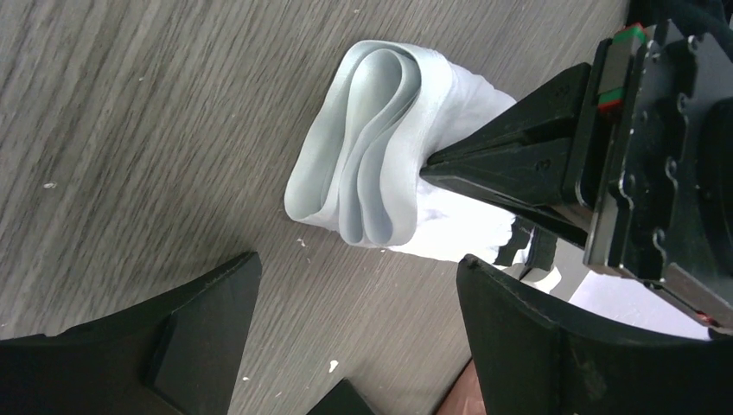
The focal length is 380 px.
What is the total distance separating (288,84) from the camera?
12.6 centimetres

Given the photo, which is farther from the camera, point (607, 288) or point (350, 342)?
point (607, 288)

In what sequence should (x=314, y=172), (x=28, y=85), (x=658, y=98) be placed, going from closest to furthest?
1. (x=28, y=85)
2. (x=658, y=98)
3. (x=314, y=172)

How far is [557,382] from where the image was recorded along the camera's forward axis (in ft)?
0.235

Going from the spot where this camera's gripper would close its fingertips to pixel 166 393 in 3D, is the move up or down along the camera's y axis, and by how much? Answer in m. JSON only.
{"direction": "down", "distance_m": 0.021}

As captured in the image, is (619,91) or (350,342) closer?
(619,91)

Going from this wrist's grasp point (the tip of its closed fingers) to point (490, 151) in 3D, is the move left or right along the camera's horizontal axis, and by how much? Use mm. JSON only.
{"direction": "right", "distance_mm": 53}

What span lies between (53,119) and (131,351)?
0.210 feet

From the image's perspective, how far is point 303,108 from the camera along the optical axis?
134 millimetres

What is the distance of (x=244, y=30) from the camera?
11.0 centimetres

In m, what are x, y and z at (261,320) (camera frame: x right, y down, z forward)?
(-0.046, 0.050, 0.172)

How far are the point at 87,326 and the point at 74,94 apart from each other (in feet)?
0.189

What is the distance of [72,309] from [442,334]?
27.3 cm

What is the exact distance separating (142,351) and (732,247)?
0.148 meters

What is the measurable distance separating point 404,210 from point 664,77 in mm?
92

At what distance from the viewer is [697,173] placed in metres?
0.104

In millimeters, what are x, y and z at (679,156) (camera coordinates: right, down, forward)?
(87, -15, 102)

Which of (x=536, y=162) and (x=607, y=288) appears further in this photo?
(x=607, y=288)

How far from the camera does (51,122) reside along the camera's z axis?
91 millimetres

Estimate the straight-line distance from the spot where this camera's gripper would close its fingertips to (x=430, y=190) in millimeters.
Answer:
60

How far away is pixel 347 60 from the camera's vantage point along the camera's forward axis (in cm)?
13.6

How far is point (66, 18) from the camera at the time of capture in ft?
0.278

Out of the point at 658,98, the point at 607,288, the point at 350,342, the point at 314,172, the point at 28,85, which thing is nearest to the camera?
the point at 28,85

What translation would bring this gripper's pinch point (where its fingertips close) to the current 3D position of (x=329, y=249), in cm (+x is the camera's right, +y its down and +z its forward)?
(-1.2, 0.0, 2.9)

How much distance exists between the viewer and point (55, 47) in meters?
0.086

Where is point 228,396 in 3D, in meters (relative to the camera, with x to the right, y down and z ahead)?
(-0.042, 0.058, 0.116)

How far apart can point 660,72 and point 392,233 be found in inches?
3.95
